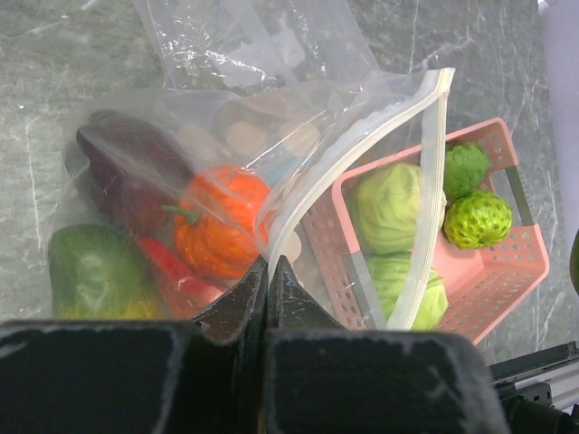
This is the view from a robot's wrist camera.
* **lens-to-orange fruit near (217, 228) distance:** 8.9 in
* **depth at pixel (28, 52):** 10.4 in
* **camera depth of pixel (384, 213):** 12.1 in
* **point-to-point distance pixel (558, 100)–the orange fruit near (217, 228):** 32.2 in
